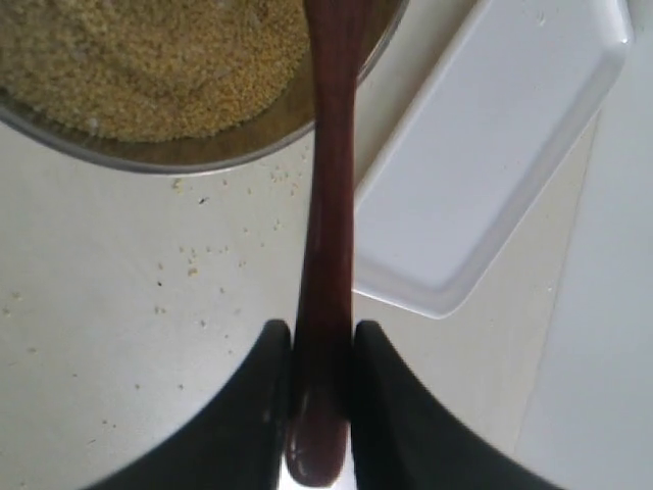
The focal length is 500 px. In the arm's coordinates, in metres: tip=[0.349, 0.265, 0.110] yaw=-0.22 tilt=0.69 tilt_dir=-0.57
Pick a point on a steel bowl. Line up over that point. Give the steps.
Steel bowl: at (287, 119)
Where the gripper would land: (136, 170)
Gap right in the picture: about 0.030 m
Gap up in the picture: about 0.034 m
Picture right, in the arm's axes = (cos(yaw), sin(yaw)) = (cos(-0.22), sin(-0.22)) = (0.976, -0.218)
Picture up, in the arm's axes = (-sin(yaw), cos(yaw)) = (0.218, 0.976)
Move = gap right * picture right + gap up * picture up = 0.030 * (0.976, -0.218) + 0.034 * (0.218, 0.976) = (0.037, 0.027) m
Goal = tip + move = (0.349, 0.265) + (0.037, 0.027) = (0.386, 0.292) m
Distance to move = sqrt(0.037^2 + 0.027^2) = 0.046 m
Lined up to begin with (within 0.02 m)? 0.046 >= 0.02, so no
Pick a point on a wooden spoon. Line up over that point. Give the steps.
Wooden spoon: at (316, 441)
Where the gripper would land: (136, 170)
Gap right in the picture: about -0.013 m (measured in the arm's xy plane; from this camera angle, the point appears right of the landing spot)
Gap up in the picture: about -0.003 m
Picture right, in the arm's axes = (cos(yaw), sin(yaw)) = (cos(-0.22), sin(-0.22)) = (0.976, -0.218)
Picture up, in the arm's axes = (-sin(yaw), cos(yaw)) = (0.218, 0.976)
Move = gap right * picture right + gap up * picture up = -0.013 * (0.976, -0.218) + (-0.003) * (0.218, 0.976) = (-0.013, 0.000) m
Goal = tip + move = (0.349, 0.265) + (-0.013, 0.000) = (0.336, 0.265) m
Distance to move = sqrt((-0.013)^2 + 0.000^2) = 0.013 m
Lined up to begin with (within 0.02 m)? 0.013 < 0.02, so yes
